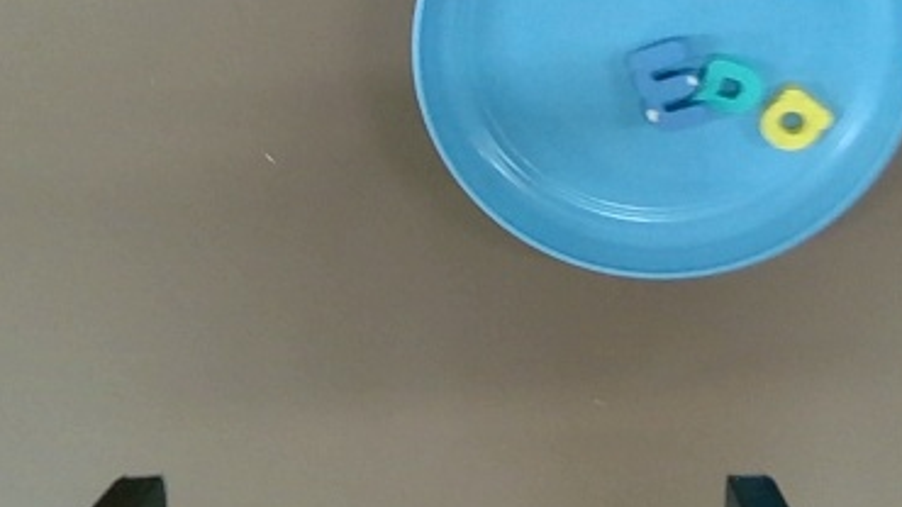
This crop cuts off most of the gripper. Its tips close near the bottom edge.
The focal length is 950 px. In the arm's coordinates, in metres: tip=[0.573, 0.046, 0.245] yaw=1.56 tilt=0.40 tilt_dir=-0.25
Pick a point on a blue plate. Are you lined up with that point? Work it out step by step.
Blue plate: pixel (527, 8)
Going straight down, the gripper lands at: (540, 16)
Offset right in the image ≈ -0.005 m
Offset up in the image ≈ 0.004 m
Image right, in the arm's axes = (cos(yaw), sin(yaw)) = (cos(1.56), sin(1.56)) = (0.011, 1.000)
Image up, in the arm's axes = (-sin(yaw), cos(yaw)) = (-1.000, 0.011)
Move = offset right · image right + offset up · image up = -0.005 · (0.011, 1.000) + 0.004 · (-1.000, 0.011) = (-0.004, -0.005) m
New position = tip + move = (0.573, 0.046) + (-0.004, -0.005) = (0.569, 0.041) m
Length of the move = √((-0.004)² + (-0.005)²) = 0.006 m
Lined up (within 0.02 m)? 0.006 < 0.02, so yes
